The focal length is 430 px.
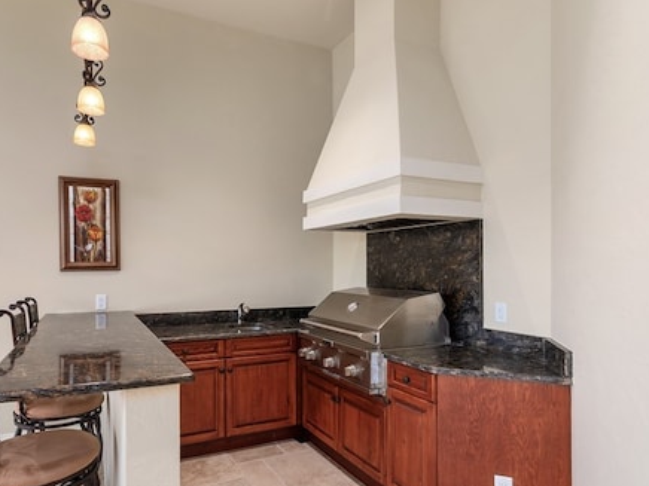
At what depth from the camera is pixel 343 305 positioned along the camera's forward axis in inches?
125

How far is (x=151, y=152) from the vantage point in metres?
3.38

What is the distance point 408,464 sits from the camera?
2.26 meters

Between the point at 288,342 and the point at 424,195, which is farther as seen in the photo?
the point at 288,342

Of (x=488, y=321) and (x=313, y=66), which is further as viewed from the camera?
(x=313, y=66)

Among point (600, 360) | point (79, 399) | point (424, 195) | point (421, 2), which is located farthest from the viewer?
point (421, 2)

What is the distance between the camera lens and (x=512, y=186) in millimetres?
2553

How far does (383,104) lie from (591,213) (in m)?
1.37

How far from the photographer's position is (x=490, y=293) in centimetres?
265

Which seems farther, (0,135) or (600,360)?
(0,135)

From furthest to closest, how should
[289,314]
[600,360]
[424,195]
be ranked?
[289,314] → [424,195] → [600,360]

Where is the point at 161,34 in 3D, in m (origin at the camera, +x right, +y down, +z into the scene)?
(-1.33, -1.68, 3.47)

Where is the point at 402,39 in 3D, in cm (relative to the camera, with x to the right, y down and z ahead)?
(48, -129, 293)

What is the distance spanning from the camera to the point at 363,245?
12.5 ft

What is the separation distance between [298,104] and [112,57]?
1.63 m

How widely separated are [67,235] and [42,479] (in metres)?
2.12

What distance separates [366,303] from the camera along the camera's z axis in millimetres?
2951

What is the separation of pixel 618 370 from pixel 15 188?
139 inches

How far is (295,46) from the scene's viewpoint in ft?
13.5

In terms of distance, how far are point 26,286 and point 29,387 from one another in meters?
2.12

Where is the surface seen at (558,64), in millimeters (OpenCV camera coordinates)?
(1094, -839, 2250)

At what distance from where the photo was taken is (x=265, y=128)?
12.9 feet

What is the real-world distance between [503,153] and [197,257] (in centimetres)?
235
